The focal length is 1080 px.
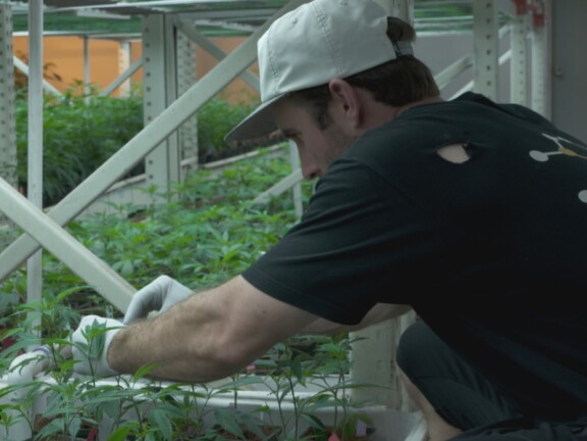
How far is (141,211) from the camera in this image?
529 cm

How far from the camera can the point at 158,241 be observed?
3379mm

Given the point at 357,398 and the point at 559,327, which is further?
the point at 357,398

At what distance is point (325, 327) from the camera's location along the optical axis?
7.19ft

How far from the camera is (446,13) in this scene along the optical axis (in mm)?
5703

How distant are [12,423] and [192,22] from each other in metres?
4.27

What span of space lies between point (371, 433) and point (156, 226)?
4.88ft

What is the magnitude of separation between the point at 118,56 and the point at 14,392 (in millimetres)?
13310

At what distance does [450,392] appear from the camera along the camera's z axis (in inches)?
84.8

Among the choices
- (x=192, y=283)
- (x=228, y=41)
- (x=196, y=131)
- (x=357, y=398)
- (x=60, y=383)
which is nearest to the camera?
(x=60, y=383)

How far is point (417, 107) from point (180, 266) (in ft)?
5.30

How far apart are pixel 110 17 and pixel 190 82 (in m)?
1.74

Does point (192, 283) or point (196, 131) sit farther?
point (196, 131)

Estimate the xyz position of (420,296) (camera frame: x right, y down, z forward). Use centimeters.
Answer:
(20, 12, 172)

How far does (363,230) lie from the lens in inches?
62.9

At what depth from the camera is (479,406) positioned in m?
2.08

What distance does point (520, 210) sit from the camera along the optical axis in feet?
5.41

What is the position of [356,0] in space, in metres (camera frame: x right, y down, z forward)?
(0.12, -0.41, 2.00)

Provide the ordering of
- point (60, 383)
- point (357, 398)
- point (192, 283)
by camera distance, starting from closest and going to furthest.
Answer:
point (60, 383), point (357, 398), point (192, 283)

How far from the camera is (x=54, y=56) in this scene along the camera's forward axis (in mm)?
14992

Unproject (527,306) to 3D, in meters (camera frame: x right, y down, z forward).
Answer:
(0.36, 0.13, 1.67)

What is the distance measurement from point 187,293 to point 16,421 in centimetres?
42

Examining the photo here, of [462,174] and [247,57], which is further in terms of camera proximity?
[247,57]
